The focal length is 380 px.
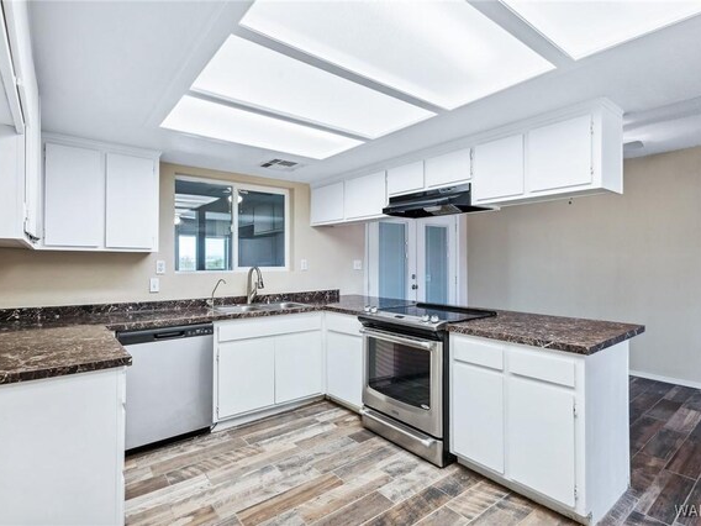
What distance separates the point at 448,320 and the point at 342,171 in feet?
6.16

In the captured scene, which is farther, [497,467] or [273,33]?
[497,467]

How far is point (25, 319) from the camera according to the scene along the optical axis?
2664 mm

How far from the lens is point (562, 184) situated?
2.26 meters

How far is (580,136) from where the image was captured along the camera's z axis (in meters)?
2.18

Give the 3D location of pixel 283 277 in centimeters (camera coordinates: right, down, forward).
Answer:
(-71, 15, 402)

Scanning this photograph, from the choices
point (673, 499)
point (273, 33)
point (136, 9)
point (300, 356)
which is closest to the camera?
point (136, 9)

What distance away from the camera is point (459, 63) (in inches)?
75.7

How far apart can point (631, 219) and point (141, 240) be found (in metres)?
4.85

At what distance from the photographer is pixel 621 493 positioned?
2125 mm

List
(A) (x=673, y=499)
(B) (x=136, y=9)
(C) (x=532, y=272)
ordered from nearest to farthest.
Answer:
(B) (x=136, y=9), (A) (x=673, y=499), (C) (x=532, y=272)

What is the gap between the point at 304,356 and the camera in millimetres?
3415

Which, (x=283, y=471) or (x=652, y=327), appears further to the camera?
(x=652, y=327)

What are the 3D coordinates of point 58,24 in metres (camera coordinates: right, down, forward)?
(-1.09, -0.89, 1.43)

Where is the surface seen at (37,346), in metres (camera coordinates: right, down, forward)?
(-1.47, 0.39, 1.79)

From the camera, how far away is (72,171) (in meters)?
2.64

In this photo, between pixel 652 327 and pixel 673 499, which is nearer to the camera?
pixel 673 499

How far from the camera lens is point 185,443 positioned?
275cm

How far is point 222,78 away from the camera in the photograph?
206 cm

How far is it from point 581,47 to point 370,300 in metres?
2.70

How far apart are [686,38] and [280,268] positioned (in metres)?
3.41

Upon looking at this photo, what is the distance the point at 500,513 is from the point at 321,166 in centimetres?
283

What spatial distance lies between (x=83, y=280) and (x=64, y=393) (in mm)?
1775
